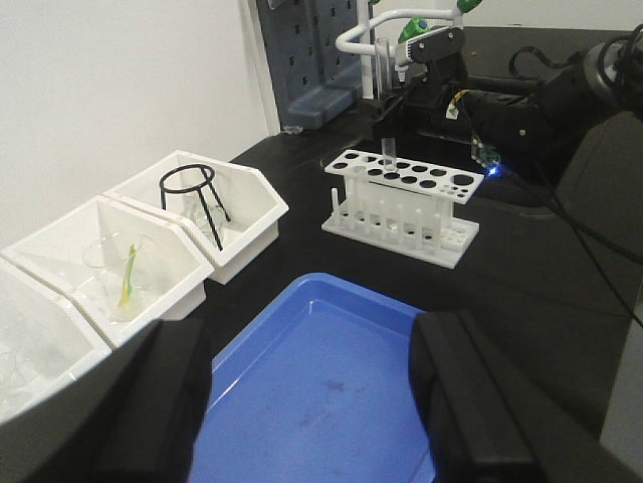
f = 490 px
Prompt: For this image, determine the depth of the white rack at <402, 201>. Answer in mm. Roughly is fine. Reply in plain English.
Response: I'd say 698 mm.

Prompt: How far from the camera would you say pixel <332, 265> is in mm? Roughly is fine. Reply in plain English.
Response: I'd say 714 mm.

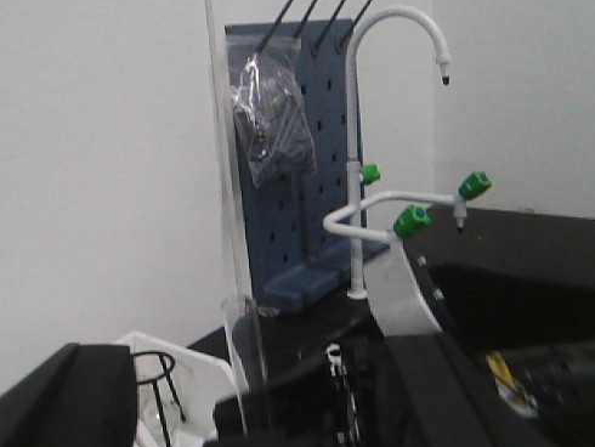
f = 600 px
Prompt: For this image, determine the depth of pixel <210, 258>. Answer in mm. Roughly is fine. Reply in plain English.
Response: I'd say 1080 mm.

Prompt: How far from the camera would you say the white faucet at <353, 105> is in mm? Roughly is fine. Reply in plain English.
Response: I'd say 1107 mm.

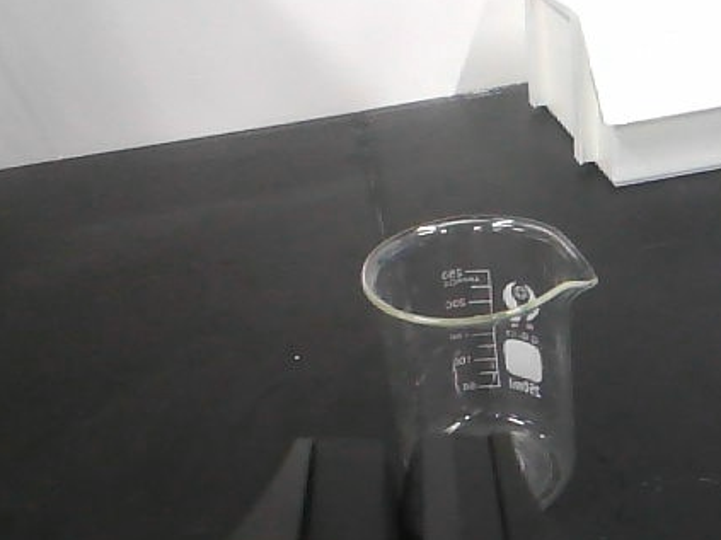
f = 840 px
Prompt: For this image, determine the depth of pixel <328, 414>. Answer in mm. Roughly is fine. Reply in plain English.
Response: I'd say 392 mm.

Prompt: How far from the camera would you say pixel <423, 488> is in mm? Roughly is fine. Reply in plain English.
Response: I'd say 95 mm.

